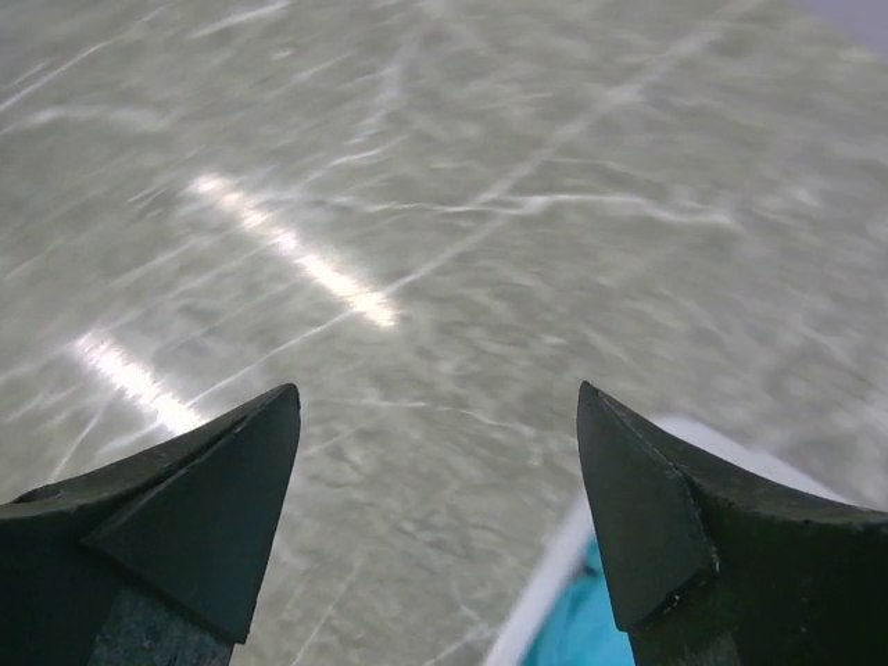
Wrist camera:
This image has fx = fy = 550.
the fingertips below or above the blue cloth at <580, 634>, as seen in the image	above
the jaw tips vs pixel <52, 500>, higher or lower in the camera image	higher
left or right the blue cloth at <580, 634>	right
